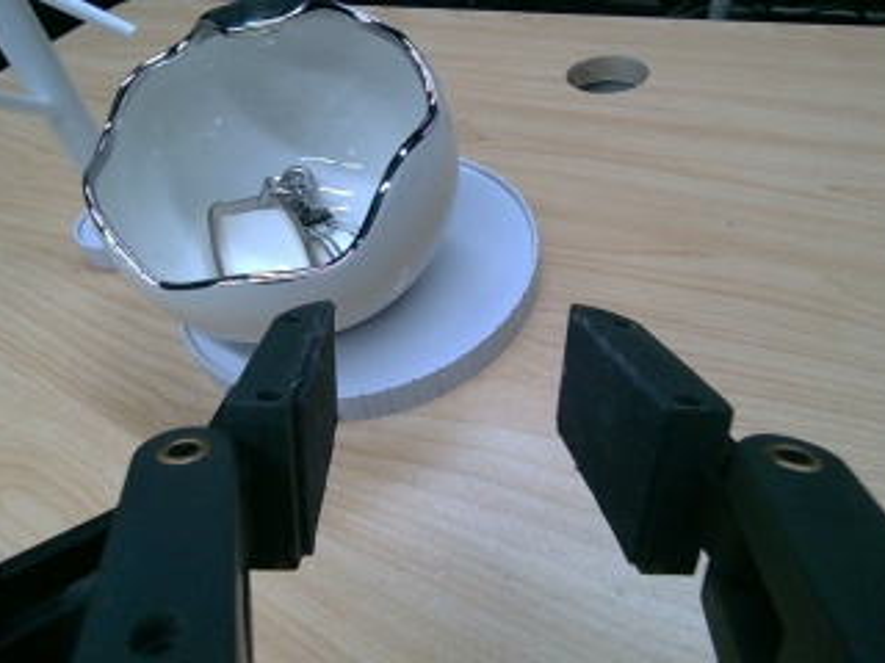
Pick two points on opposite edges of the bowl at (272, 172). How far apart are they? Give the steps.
Physical size ≈ 13.2 cm
Edge pixels: (87, 193), (454, 145)
Apparent size = √((454 − 87)² + (193 − 145)²) = 370 px
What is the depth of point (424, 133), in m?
0.192
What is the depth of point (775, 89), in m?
0.336
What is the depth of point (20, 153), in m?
0.443
